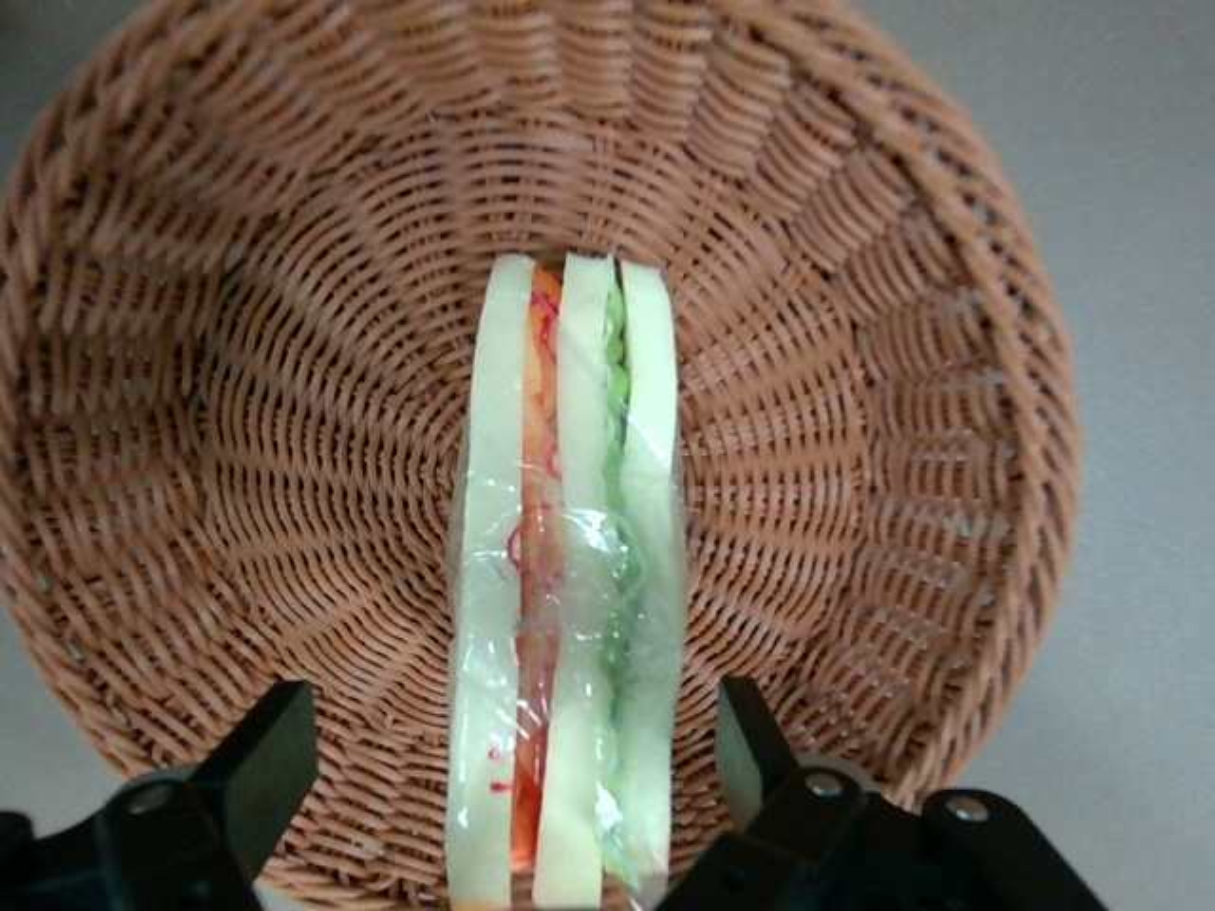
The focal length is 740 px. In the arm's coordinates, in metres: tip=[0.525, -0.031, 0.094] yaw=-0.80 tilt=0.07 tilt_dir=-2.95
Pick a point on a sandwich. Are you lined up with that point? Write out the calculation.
Sandwich: pixel (572, 532)
Going straight down, the gripper lands at: (558, 701)
Offset right in the picture ≈ 0.004 m
Offset up in the picture ≈ 0.037 m
Picture right, in the arm's axes = (cos(yaw), sin(yaw)) = (cos(-0.80), sin(-0.80)) = (0.697, -0.717)
Picture up, in the arm's axes = (-sin(yaw), cos(yaw)) = (0.717, 0.697)
Move = offset right · picture right + offset up · picture up = 0.004 · (0.697, -0.717) + 0.037 · (0.717, 0.697) = (0.029, 0.023) m
Goal = tip + move = (0.525, -0.031) + (0.029, 0.023) = (0.554, -0.008) m
Length of the move = √(0.029² + 0.023²) = 0.037 m
Lined up (within 0.02 m)? 0.037 ≥ 0.02, so no
